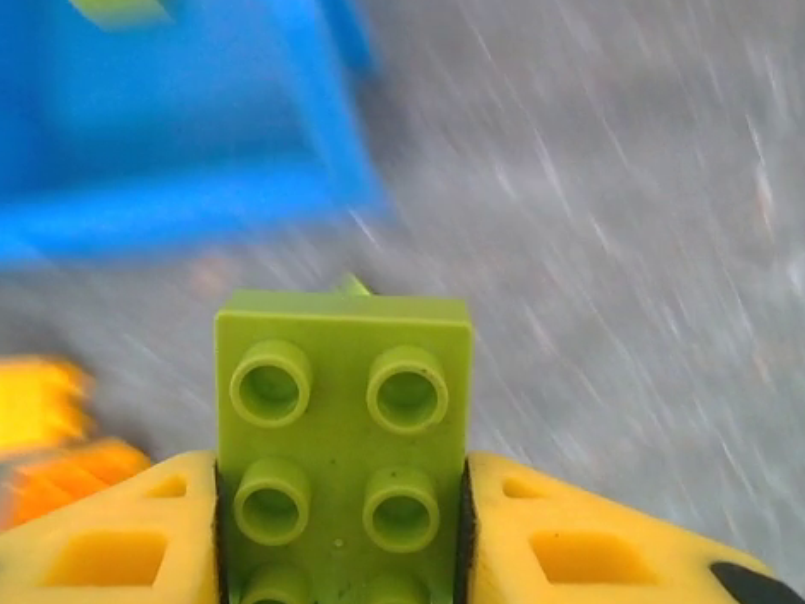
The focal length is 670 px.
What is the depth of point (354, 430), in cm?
8.2
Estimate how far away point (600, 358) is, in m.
0.225
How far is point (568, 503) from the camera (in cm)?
7.5
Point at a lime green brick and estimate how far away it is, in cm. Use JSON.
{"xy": [339, 389], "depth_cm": 8.2}
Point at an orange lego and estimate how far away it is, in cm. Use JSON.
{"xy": [12, 406], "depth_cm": 24.1}
